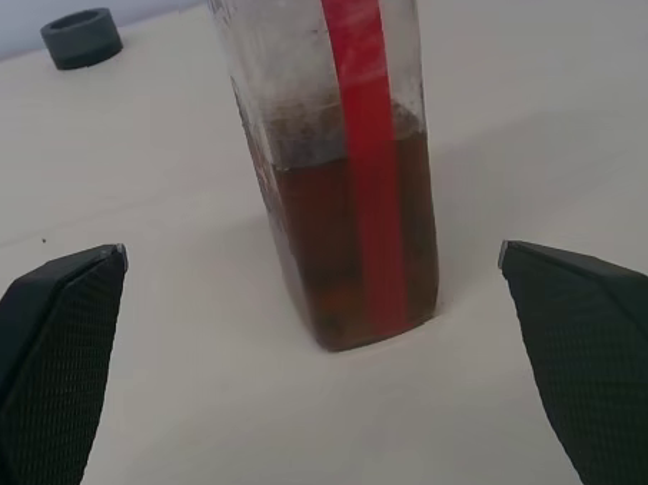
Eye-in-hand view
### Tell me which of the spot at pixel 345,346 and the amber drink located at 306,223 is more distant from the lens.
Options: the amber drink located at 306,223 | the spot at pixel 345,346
the spot at pixel 345,346

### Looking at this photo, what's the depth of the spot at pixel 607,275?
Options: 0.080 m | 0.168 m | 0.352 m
0.080 m

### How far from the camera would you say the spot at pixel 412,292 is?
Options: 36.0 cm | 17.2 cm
17.2 cm

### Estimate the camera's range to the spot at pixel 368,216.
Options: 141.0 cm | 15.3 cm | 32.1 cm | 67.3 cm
15.3 cm

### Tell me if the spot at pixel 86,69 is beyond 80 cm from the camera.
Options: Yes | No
No

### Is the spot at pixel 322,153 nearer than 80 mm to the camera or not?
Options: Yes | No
No

